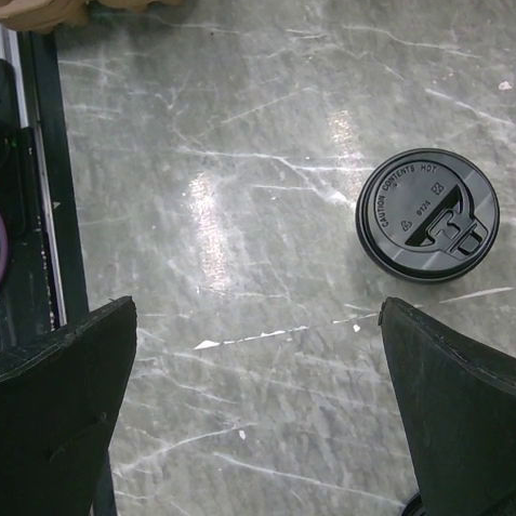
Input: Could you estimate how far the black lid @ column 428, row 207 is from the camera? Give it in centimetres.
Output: About 27.2 centimetres.
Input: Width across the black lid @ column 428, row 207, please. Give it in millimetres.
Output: About 86 millimetres.
